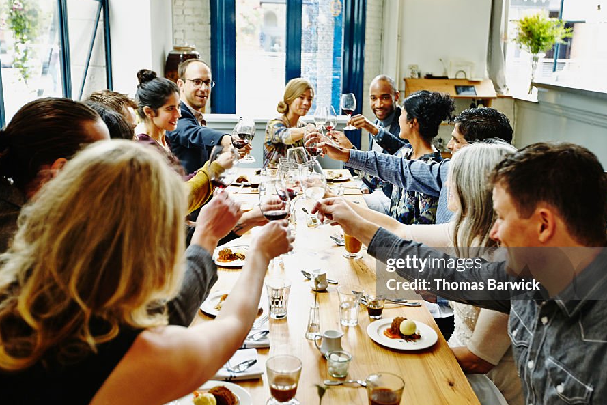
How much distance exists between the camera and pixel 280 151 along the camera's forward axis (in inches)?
176

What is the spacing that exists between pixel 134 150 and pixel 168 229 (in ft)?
0.51

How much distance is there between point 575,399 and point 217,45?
19.1 feet

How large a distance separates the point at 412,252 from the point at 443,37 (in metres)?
6.06

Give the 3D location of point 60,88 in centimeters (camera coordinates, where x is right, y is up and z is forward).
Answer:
(-171, 80, 410)

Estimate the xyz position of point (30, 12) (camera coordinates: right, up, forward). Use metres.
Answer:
(-1.65, 1.14, 3.51)

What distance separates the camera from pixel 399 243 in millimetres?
1900

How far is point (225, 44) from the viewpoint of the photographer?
648cm

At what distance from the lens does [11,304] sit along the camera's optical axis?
1004mm

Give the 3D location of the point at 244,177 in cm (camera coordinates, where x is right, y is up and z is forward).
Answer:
(-42, 18, 415)

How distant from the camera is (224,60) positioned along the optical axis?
6528 millimetres

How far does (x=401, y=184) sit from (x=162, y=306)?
2173 mm

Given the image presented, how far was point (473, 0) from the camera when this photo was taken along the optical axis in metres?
7.24

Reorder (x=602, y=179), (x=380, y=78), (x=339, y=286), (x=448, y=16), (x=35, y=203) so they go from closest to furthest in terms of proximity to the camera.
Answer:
1. (x=35, y=203)
2. (x=602, y=179)
3. (x=339, y=286)
4. (x=380, y=78)
5. (x=448, y=16)

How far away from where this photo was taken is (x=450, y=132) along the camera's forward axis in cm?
750

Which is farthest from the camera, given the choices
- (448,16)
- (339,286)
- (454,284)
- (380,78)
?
(448,16)

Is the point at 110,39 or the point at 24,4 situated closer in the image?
the point at 24,4

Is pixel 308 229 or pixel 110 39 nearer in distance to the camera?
pixel 308 229

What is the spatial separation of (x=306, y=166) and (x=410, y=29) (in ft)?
18.1

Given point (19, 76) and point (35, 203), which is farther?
point (19, 76)

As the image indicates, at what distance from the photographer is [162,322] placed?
3.54 feet

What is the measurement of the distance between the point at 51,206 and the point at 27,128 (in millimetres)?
592

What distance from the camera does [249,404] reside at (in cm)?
136
